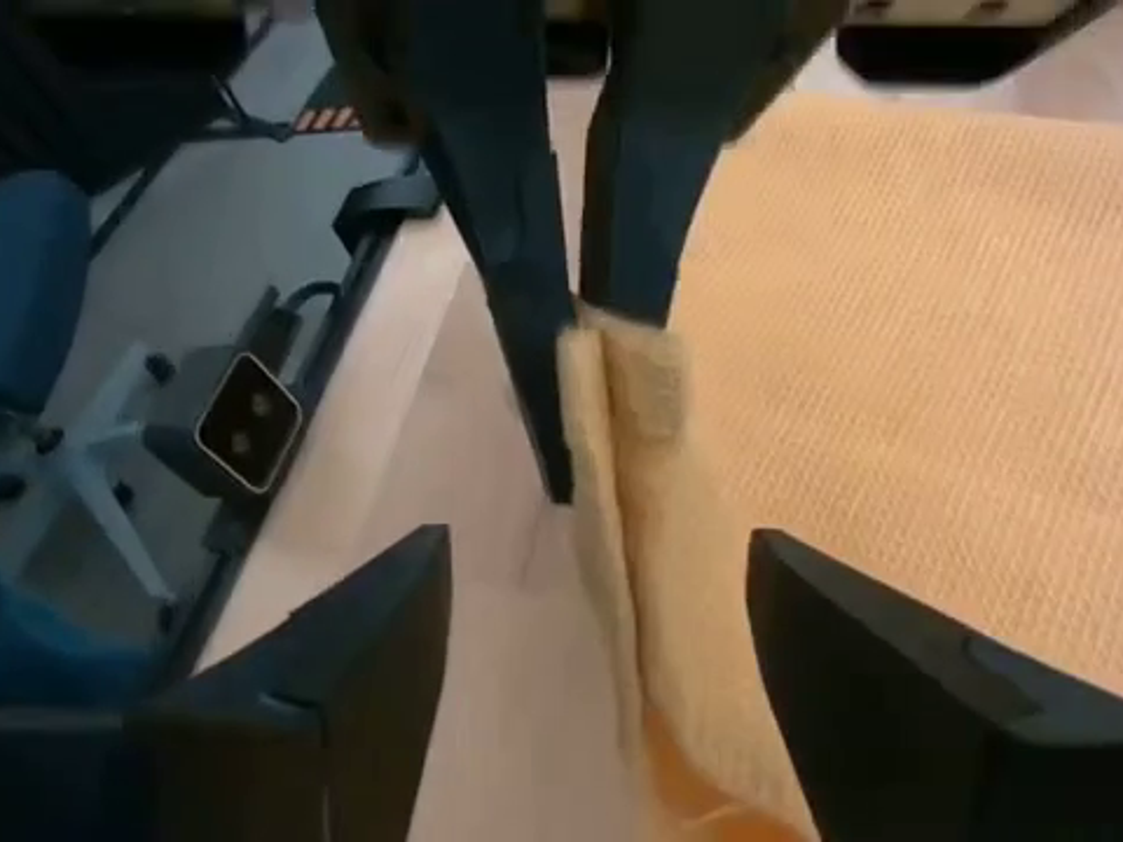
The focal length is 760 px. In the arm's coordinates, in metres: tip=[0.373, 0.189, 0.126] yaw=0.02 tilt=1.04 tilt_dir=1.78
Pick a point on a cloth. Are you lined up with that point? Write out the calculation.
Cloth: pixel (976, 398)
Where the gripper would land, going straight down: (713, 764)
Error right in the picture ≈ 0.100 m
Error up in the picture ≈ 0.105 m
Picture right, in the arm's axes = (cos(yaw), sin(yaw)) = (cos(0.02), sin(0.02)) = (1.000, 0.020)
Picture up, in the arm's axes = (-sin(yaw), cos(yaw)) = (-0.020, 1.000)
Move = error right × picture right + error up × picture up = 0.100 × (1.000, 0.020) + 0.105 × (-0.020, 1.000) = (0.098, 0.107) m
New position = tip + move = (0.373, 0.189) + (0.098, 0.107) = (0.471, 0.296) m
Length of the move = √(0.098² + 0.107²) = 0.145 m
Lined up (within 0.02 m)? 0.145 ≥ 0.02, so no
